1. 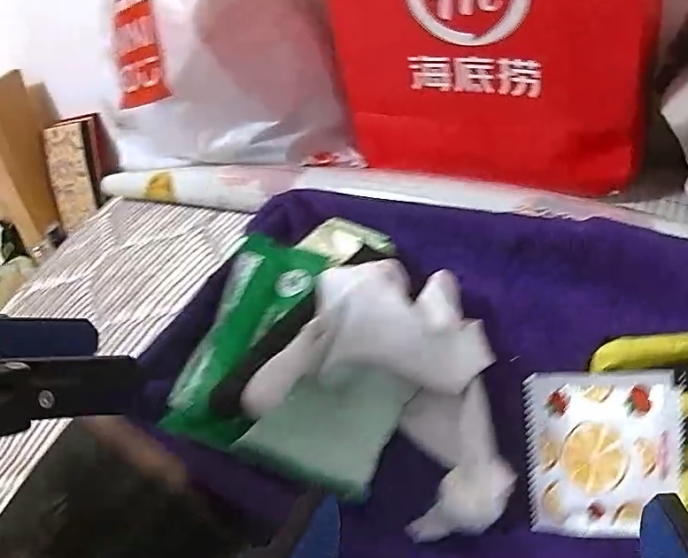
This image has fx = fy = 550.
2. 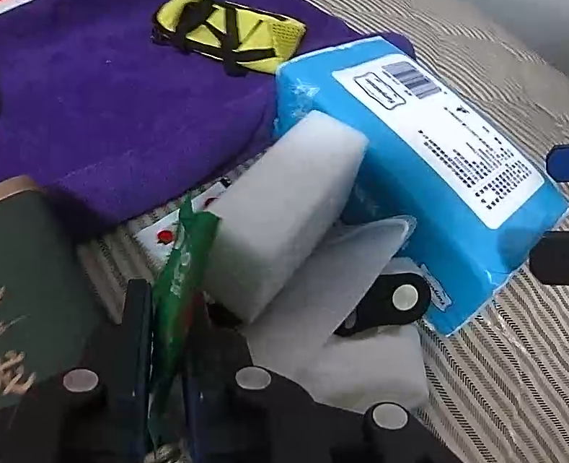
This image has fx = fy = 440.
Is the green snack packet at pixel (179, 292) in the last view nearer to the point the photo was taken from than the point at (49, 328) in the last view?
Yes
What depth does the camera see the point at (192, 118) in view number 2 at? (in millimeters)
264
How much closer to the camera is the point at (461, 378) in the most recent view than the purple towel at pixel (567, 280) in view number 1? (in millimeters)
83
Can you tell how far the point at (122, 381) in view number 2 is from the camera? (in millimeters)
77
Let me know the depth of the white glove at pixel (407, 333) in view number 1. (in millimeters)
246
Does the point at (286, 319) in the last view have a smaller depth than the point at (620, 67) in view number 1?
Yes
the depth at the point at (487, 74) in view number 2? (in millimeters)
372
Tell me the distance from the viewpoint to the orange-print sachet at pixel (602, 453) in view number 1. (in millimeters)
183
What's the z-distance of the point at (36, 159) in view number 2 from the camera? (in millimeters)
227
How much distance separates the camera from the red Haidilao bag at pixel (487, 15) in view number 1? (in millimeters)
321
